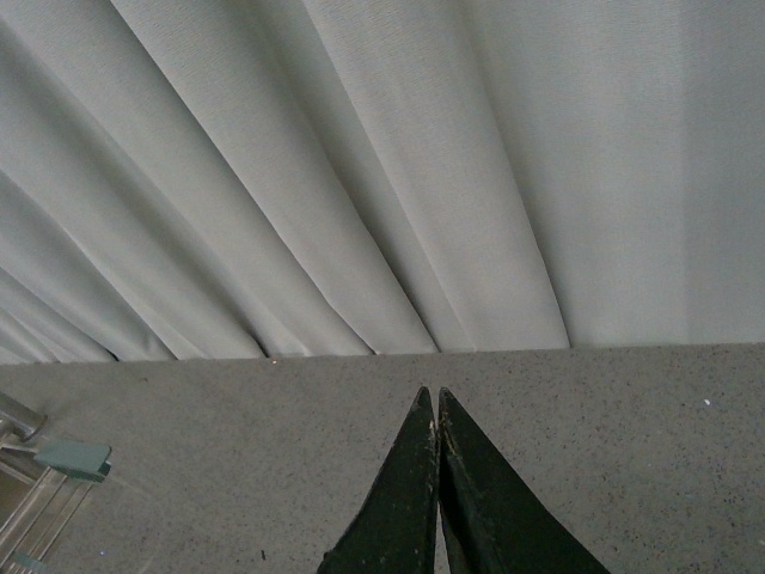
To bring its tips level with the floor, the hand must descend 31 centimetres.
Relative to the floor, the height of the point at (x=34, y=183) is 33 centimetres.
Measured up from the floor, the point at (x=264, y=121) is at 30 centimetres.
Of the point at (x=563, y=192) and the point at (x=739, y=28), the point at (x=563, y=192) is lower.
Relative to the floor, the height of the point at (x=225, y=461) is 0 centimetres.
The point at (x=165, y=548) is 0 centimetres above the floor.
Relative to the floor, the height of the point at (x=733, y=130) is 21 centimetres.
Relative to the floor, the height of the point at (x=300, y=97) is 30 centimetres.
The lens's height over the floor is 39 centimetres.
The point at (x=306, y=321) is 7 centimetres above the floor.
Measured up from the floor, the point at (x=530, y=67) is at 26 centimetres.
